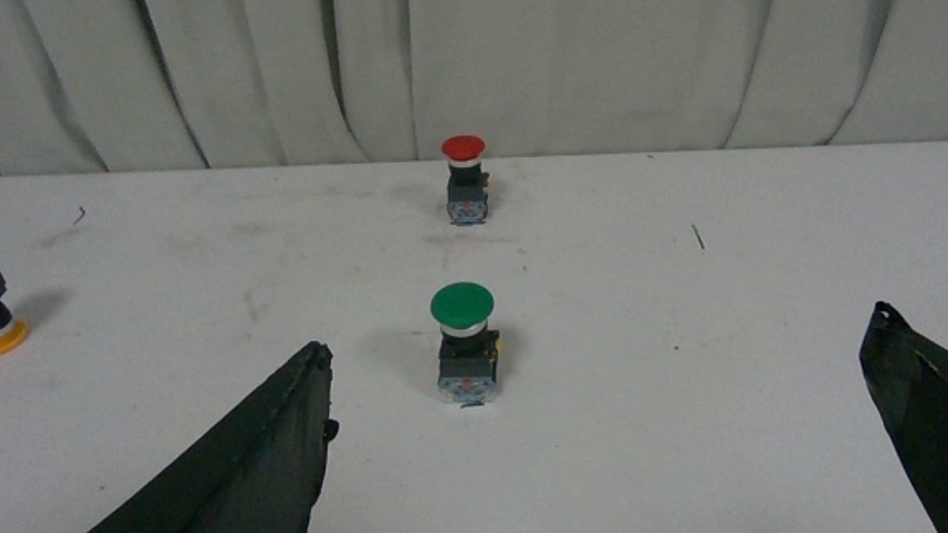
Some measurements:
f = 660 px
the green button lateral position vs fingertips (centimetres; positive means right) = -4.4
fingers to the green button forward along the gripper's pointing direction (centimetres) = 23.2
